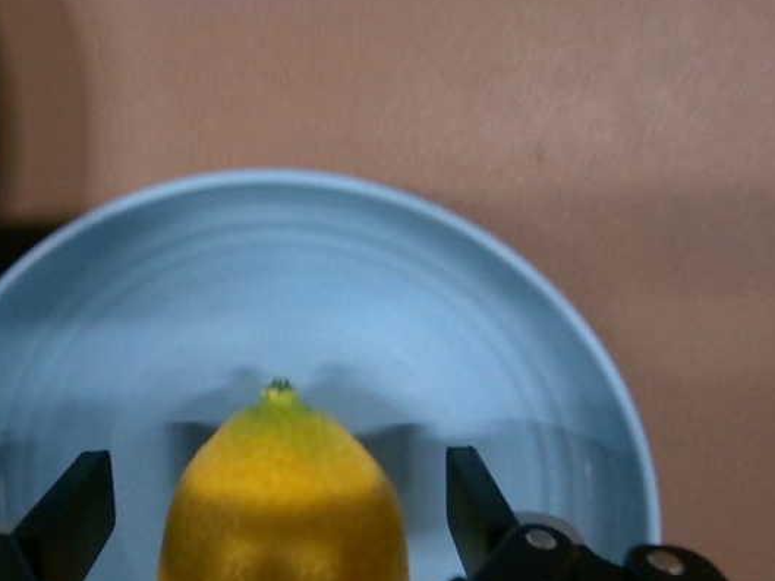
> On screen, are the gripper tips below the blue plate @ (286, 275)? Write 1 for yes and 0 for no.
1
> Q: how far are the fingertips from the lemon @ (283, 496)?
4.4 cm
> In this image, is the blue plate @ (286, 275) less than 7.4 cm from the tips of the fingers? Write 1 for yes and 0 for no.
1
